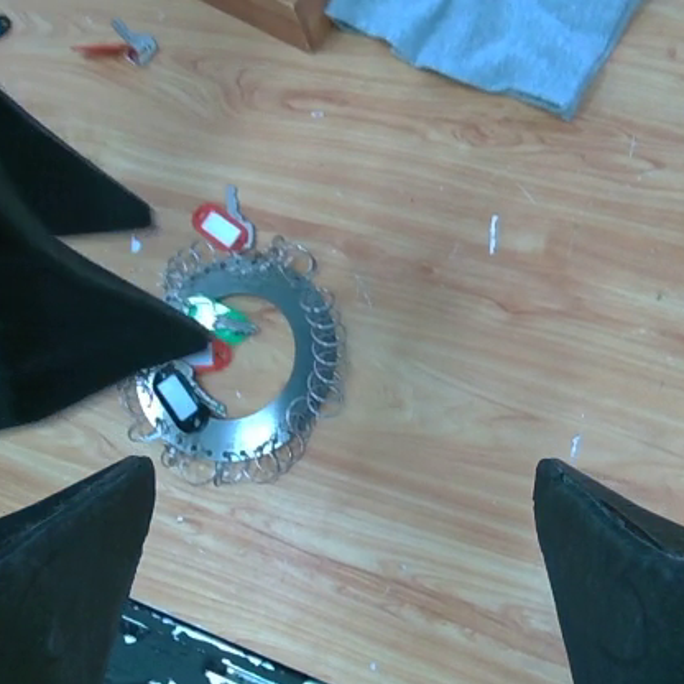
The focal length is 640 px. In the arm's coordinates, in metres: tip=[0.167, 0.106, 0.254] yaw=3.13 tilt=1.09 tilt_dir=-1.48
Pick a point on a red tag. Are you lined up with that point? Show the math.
Red tag: pixel (211, 221)
Spot straight below the gripper: (432, 510)
Error right in the image ≈ -0.152 m
Error up in the image ≈ 0.199 m
Image right, in the arm's axes = (cos(yaw), sin(yaw)) = (cos(3.13), sin(3.13)) = (-1.000, 0.012)
Image up, in the arm's axes = (-sin(yaw), cos(yaw)) = (-0.012, -1.000)
Move = error right · image right + error up · image up = -0.152 · (-1.000, 0.012) + 0.199 · (-0.012, -1.000) = (0.150, -0.201) m
New position = tip + move = (0.167, 0.106) + (0.150, -0.201) = (0.317, -0.095) m
Distance to move = √(0.150² + (-0.201)²) = 0.251 m
Lined up (within 0.02 m)? 0.251 ≥ 0.02, so no
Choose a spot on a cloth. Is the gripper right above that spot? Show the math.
Cloth: pixel (531, 50)
Spot straight below the gripper: (432, 510)
Error right in the image ≈ 0.072 m
Error up in the image ≈ 0.293 m
Image right, in the arm's axes = (cos(yaw), sin(yaw)) = (cos(3.13), sin(3.13)) = (-1.000, 0.012)
Image up, in the arm's axes = (-sin(yaw), cos(yaw)) = (-0.012, -1.000)
Move = error right · image right + error up · image up = 0.072 · (-1.000, 0.012) + 0.293 · (-0.012, -1.000) = (-0.076, -0.292) m
New position = tip + move = (0.167, 0.106) + (-0.076, -0.292) = (0.091, -0.186) m
Distance to move = √((-0.076)² + (-0.292)²) = 0.302 m
Lined up (within 0.02 m)? 0.302 ≥ 0.02, so no
